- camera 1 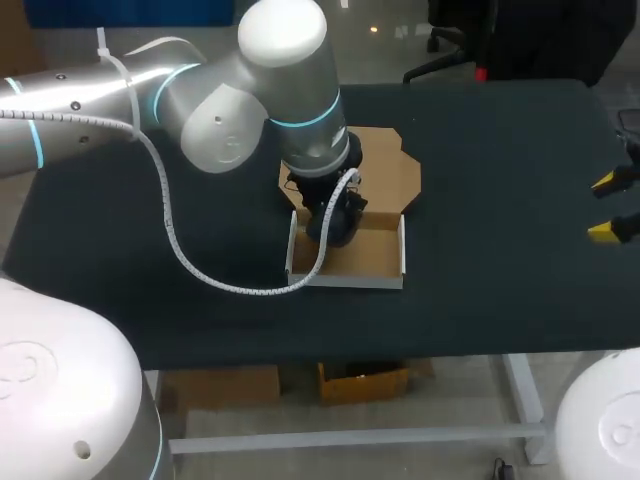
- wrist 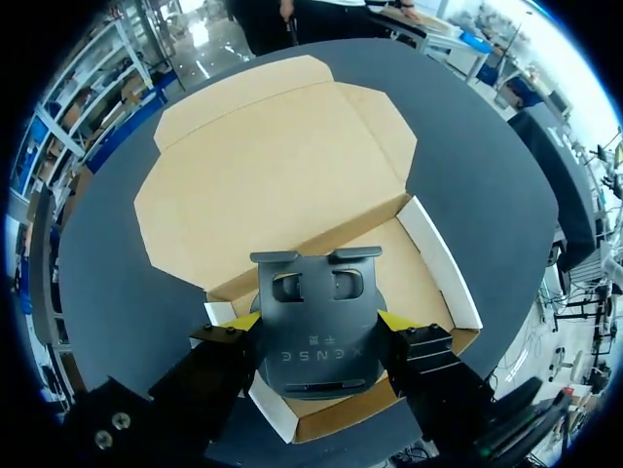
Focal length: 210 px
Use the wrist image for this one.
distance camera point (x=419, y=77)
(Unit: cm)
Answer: About 29.7 cm.
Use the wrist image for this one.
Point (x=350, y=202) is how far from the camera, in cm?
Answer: Looks like 16.6 cm.
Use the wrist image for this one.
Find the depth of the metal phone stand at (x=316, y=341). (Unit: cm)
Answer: The camera is 9.5 cm from the metal phone stand at (x=316, y=341).
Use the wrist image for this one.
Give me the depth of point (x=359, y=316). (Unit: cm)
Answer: 9.9 cm from the camera.
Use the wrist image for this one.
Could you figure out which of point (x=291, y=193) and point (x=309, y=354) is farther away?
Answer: Point (x=291, y=193), I'd say.
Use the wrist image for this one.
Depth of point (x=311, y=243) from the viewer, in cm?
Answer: About 16.6 cm from the camera.
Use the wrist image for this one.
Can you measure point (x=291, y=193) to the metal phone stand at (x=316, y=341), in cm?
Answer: Straight line: 11.1 cm.
